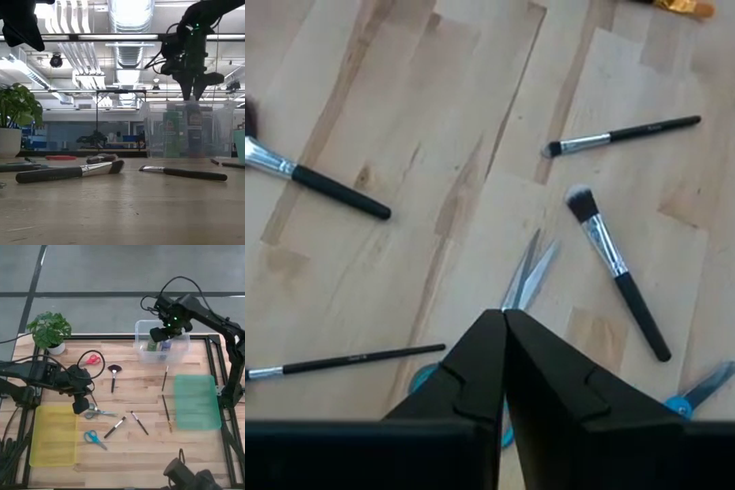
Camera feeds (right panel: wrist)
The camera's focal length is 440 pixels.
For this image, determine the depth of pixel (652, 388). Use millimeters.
309 millimeters
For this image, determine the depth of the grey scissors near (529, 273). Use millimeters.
315 millimeters
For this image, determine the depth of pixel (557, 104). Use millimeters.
354 millimeters
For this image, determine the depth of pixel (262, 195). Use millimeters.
296 millimeters
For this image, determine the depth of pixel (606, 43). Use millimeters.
376 millimeters
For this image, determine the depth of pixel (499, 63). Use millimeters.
354 millimeters
